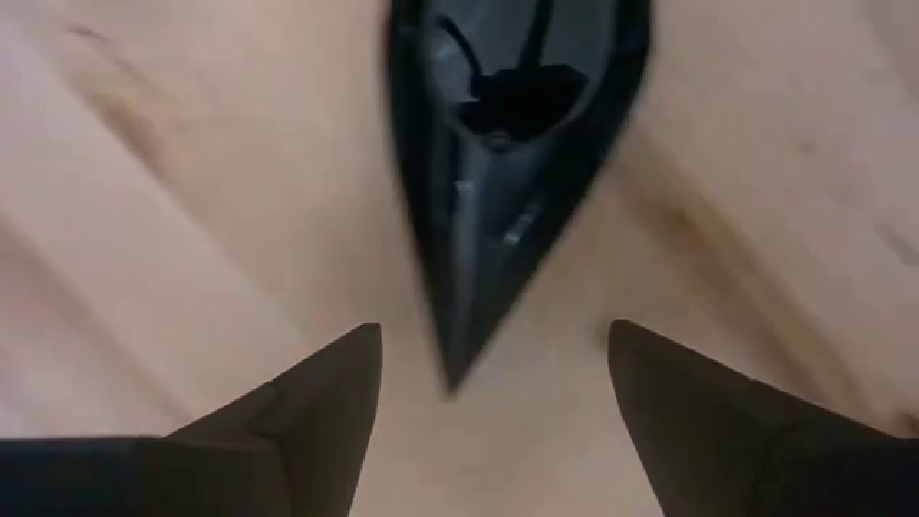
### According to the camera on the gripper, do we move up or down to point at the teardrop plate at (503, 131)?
up

